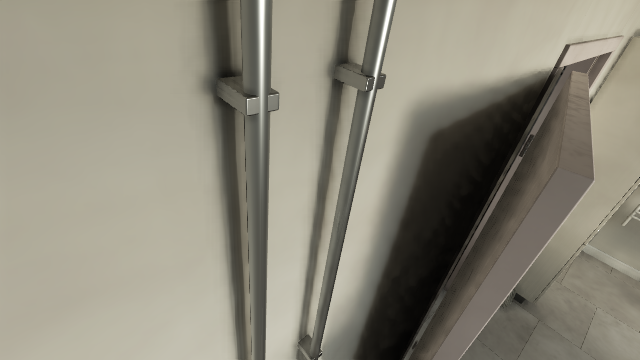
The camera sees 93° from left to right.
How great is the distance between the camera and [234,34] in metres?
0.251

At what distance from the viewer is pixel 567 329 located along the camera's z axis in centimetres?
251.4

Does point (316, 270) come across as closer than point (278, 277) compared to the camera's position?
No

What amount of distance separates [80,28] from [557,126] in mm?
742

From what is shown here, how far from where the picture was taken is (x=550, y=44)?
32.40 inches

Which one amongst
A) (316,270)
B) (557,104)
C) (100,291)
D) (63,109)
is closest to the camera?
(63,109)

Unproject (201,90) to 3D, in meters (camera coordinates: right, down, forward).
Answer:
(-0.099, -0.075, 0.256)

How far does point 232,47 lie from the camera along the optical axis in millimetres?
256

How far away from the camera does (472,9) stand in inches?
18.70

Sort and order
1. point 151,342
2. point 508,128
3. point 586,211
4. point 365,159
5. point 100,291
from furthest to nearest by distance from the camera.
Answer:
1. point 586,211
2. point 508,128
3. point 365,159
4. point 151,342
5. point 100,291

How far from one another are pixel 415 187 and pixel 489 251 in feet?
0.660

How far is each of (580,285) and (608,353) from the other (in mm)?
685

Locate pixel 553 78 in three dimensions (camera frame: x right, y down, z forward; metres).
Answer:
(0.741, -0.322, 0.972)

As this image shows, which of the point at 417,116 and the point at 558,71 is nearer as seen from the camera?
the point at 417,116

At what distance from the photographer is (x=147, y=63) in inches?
8.68

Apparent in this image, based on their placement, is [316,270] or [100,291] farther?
[316,270]

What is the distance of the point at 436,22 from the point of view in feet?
1.409

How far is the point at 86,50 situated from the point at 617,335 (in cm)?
374.4

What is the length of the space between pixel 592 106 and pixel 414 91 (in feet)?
7.037

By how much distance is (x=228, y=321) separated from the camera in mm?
456

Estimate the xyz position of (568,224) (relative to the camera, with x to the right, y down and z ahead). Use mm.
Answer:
(1797, 322, 2213)

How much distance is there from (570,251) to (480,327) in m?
2.297

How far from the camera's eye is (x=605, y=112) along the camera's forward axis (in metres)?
1.882
